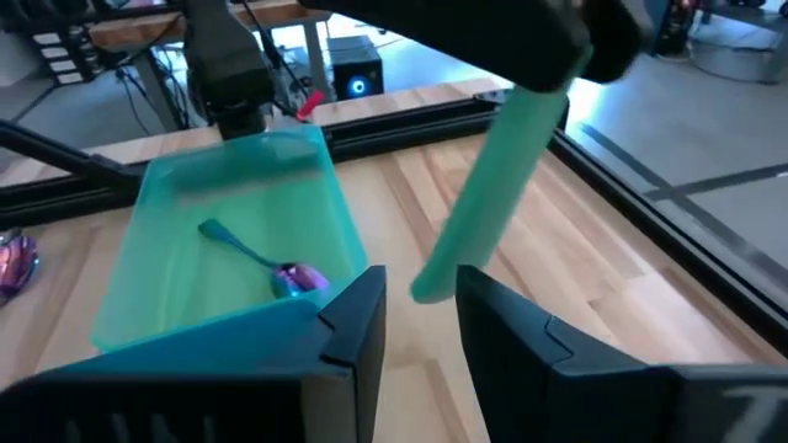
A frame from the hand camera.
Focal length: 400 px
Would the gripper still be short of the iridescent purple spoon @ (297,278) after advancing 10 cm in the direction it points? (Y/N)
Y
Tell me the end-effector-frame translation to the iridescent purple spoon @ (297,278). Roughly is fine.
left: 9 cm, down: 11 cm and forward: 20 cm
